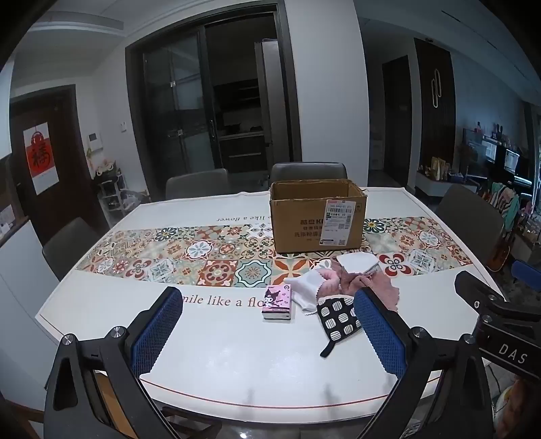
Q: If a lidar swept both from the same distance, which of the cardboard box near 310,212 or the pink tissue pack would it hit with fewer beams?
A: The pink tissue pack
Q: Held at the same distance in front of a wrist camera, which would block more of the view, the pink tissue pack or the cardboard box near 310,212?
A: The cardboard box
